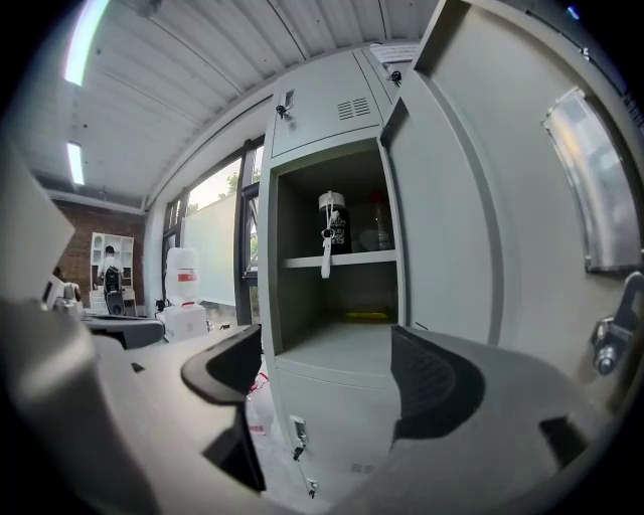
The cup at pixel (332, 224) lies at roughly 32.7 centimeters from the camera.
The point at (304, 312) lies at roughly 40.9 centimeters from the camera.
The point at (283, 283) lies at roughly 33.2 centimeters from the camera.
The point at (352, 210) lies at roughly 59.1 centimeters from the camera.
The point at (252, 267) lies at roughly 134.6 centimeters from the camera.
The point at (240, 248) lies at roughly 127.7 centimeters from the camera.
